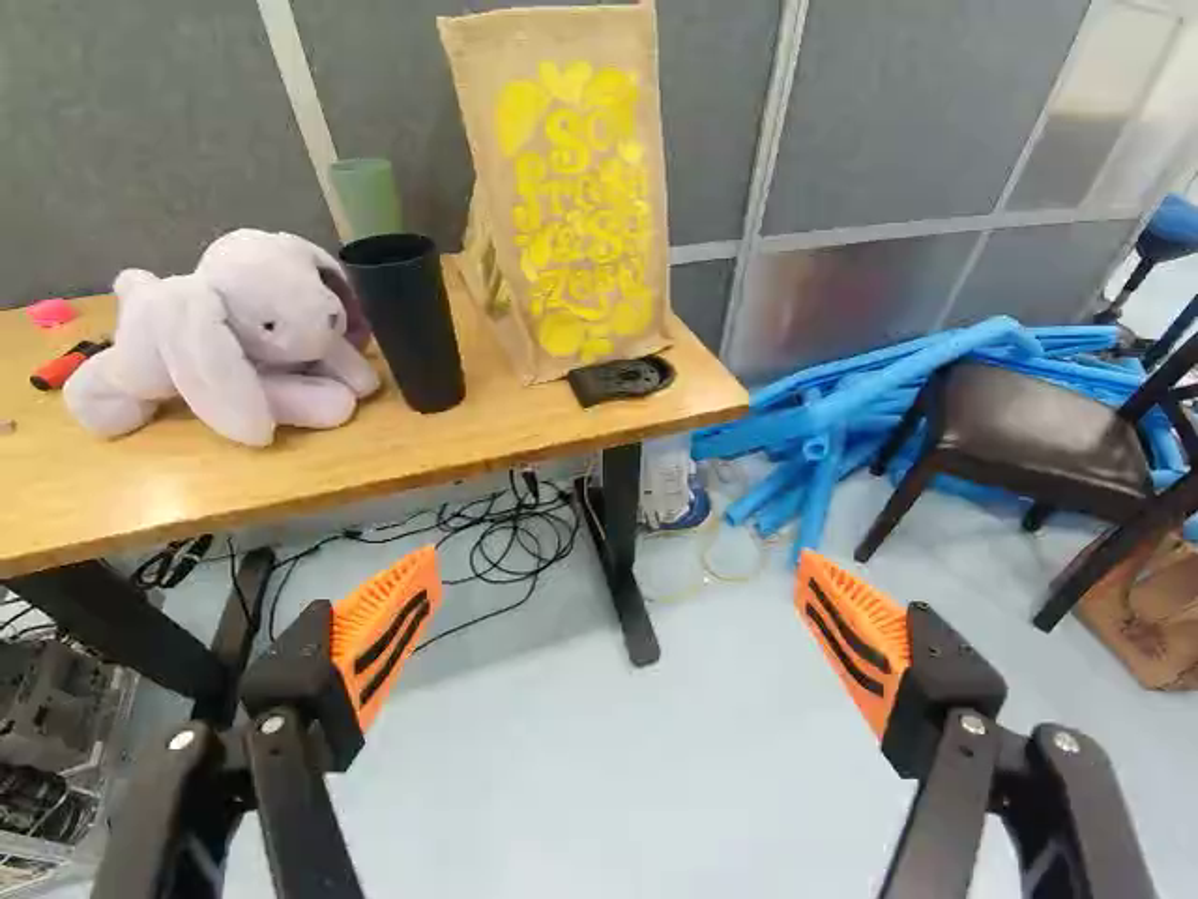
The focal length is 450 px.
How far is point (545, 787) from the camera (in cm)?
85.4
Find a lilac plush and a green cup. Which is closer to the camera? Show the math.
Lilac plush: at (242, 341), depth ≈ 41.6 cm
Green cup: at (367, 199), depth ≈ 67.1 cm
Comparison: 41.6 < 67.1
Closer to the camera: lilac plush
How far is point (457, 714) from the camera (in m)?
0.938
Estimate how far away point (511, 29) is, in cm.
38.0
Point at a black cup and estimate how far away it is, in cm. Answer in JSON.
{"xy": [409, 321], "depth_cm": 43.7}
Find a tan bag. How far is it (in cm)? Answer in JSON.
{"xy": [575, 214], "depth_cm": 47.5}
